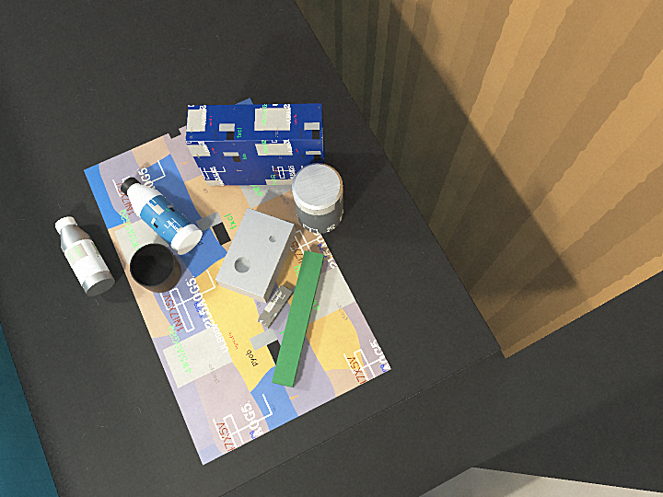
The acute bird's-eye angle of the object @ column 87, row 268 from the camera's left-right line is 56 deg.
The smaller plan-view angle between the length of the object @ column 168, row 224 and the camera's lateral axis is 43 deg.
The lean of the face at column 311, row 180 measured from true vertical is 90 deg.
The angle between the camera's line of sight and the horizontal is 72 deg.
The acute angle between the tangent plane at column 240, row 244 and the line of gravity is 90 deg.
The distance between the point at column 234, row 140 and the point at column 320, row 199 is 6 inches.
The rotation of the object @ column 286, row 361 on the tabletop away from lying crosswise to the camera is 77 deg.
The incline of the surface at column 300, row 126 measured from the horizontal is 0 deg.
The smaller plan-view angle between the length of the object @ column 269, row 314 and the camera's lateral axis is 57 deg.
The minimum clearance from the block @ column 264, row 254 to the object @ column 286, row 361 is 1 inch.
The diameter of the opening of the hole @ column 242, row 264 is 1 inch.
